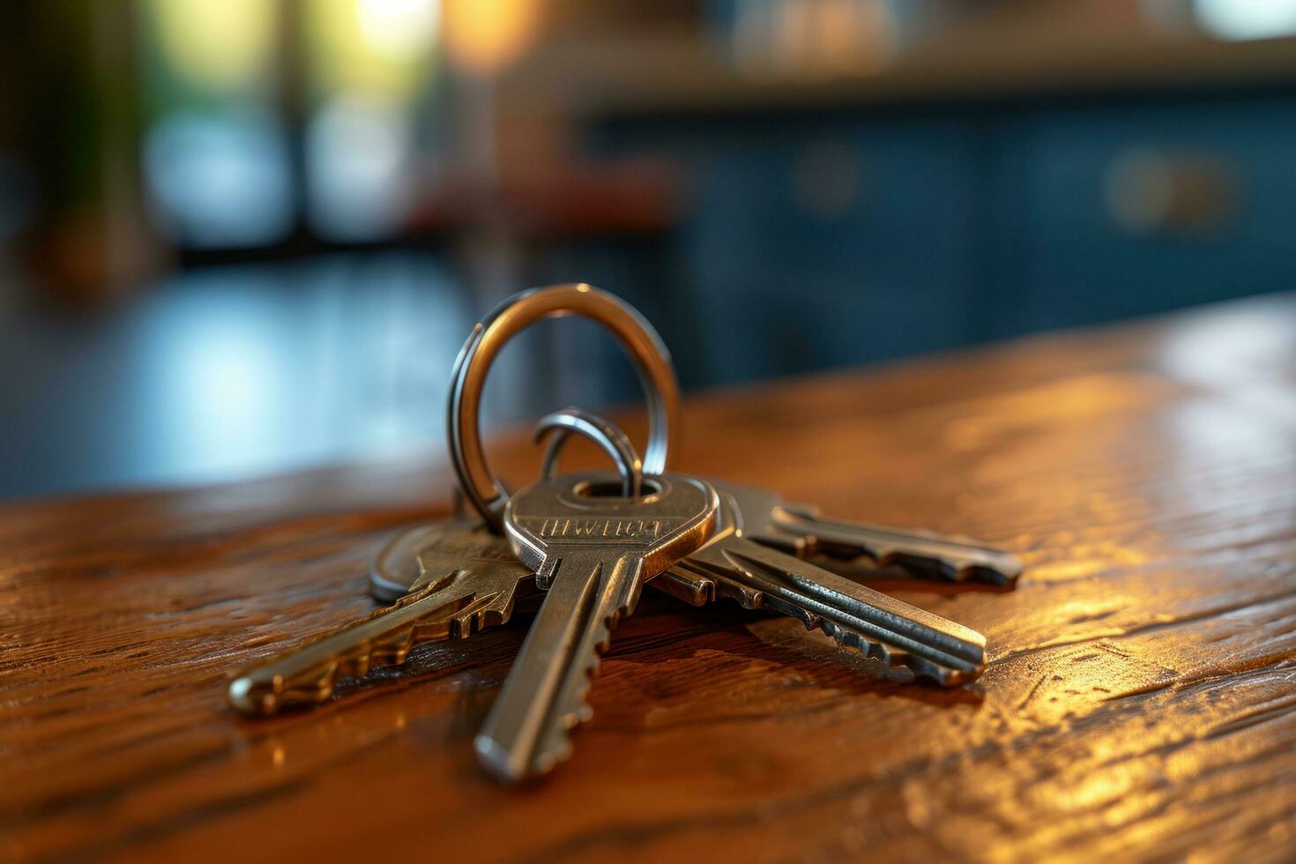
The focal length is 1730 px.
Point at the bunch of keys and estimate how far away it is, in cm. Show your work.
Location: (612, 563)
Endpoints: (229, 687), (1014, 557)
Span in pixels = sqrt((1014 - 229)^2 + (687 - 557)^2) = 796 px
Physical span ≈ 9.3 cm
Depth = focal length * physical span / span in pixels = 1730 * 9.3 / 796 = 20.2 cm
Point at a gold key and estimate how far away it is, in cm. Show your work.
Location: (393, 631)
Endpoints: (240, 709), (512, 556)
Span in pixels = sqrt((512 - 240)^2 + (709 - 556)^2) = 312 px
Physical span ≈ 3.5 cm
Depth = focal length * physical span / span in pixels = 1730 * 3.5 / 312 = 19.4 cm
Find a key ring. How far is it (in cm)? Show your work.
Location: (513, 324)
Endpoints: (446, 428), (656, 334)
Span in pixels = sqrt((656 - 446)^2 + (428 - 334)^2) = 230 px
Physical span ≈ 2.9 cm
Depth = focal length * physical span / span in pixels = 1730 * 2.9 / 230 = 21.8 cm
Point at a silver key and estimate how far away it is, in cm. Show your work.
Location: (827, 605)
Endpoints: (689, 556), (982, 665)
Span in pixels = sqrt((982 - 689)^2 + (665 - 556)^2) = 313 px
Physical span ≈ 3.5 cm
Depth = focal length * physical span / span in pixels = 1730 * 3.5 / 313 = 19.3 cm
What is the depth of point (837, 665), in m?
0.196
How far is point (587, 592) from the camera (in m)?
0.191
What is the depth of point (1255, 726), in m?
0.181
